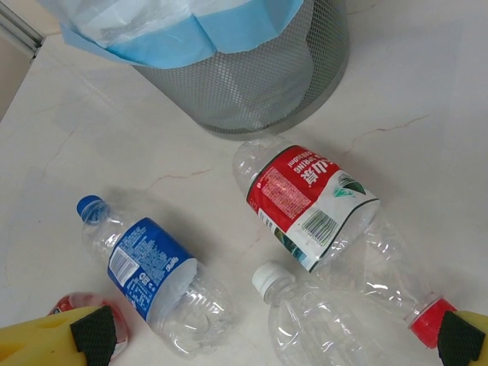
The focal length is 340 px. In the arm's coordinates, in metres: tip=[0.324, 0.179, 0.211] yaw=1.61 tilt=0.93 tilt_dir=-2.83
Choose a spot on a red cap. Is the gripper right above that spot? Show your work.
Red cap: at (426, 327)
Spot straight below the gripper: (358, 344)
Gap right in the image ≈ 0.048 m
Gap up in the image ≈ 0.009 m
Image right, in the arm's axes = (cos(yaw), sin(yaw)) = (cos(1.61), sin(1.61)) = (-0.039, 0.999)
Image up, in the arm's axes = (-sin(yaw), cos(yaw)) = (-0.999, -0.039)
Move = gap right × image right + gap up × image up = 0.048 × (-0.039, 0.999) + 0.009 × (-0.999, -0.039) = (-0.011, 0.048) m
Goal = tip + move = (0.324, 0.179) + (-0.011, 0.048) = (0.313, 0.227) m
Length of the move = √((-0.011)² + 0.048²) = 0.049 m
Lined up (within 0.02 m)? 0.049 ≥ 0.02, so no
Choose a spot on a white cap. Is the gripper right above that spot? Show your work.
White cap: at (272, 269)
Spot straight below the gripper: (358, 344)
Gap right in the image ≈ -0.062 m
Gap up in the image ≈ 0.056 m
Image right, in the arm's axes = (cos(yaw), sin(yaw)) = (cos(1.61), sin(1.61)) = (-0.039, 0.999)
Image up, in the arm's axes = (-sin(yaw), cos(yaw)) = (-0.999, -0.039)
Move = gap right × image right + gap up × image up = -0.062 × (-0.039, 0.999) + 0.056 × (-0.999, -0.039) = (-0.054, -0.064) m
Goal = tip + move = (0.324, 0.179) + (-0.054, -0.064) = (0.270, 0.115) m
Length of the move = √((-0.054)² + (-0.064)²) = 0.084 m
Lined up (within 0.02 m)? 0.084 ≥ 0.02, so no
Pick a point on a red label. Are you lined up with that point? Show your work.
Red label: at (287, 187)
Spot straight below the gripper: (358, 344)
Gap right in the image ≈ -0.043 m
Gap up in the image ≈ 0.123 m
Image right, in the arm's axes = (cos(yaw), sin(yaw)) = (cos(1.61), sin(1.61)) = (-0.039, 0.999)
Image up, in the arm's axes = (-sin(yaw), cos(yaw)) = (-0.999, -0.039)
Move = gap right × image right + gap up × image up = -0.043 × (-0.039, 0.999) + 0.123 × (-0.999, -0.039) = (-0.121, -0.048) m
Goal = tip + move = (0.324, 0.179) + (-0.121, -0.048) = (0.203, 0.131) m
Length of the move = √((-0.121)² + (-0.048)²) = 0.130 m
Lined up (within 0.02 m)? 0.130 ≥ 0.02, so no
